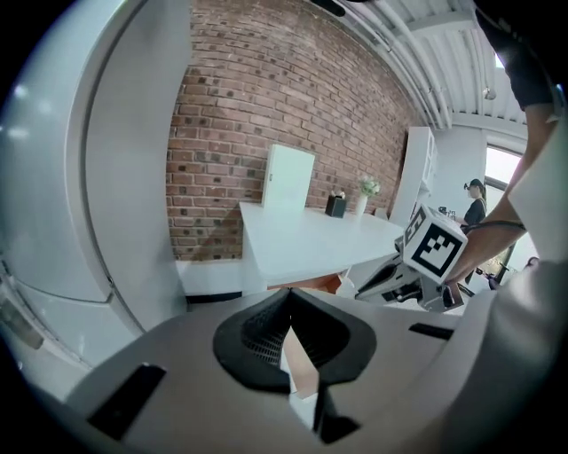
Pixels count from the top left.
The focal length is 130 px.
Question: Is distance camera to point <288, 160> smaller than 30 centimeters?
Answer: Nope

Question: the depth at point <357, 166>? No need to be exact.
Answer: 99 centimeters

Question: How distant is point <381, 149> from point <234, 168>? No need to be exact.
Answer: 133 centimeters

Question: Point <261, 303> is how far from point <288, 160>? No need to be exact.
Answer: 66 centimeters

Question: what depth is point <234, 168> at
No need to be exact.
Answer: 65 centimeters

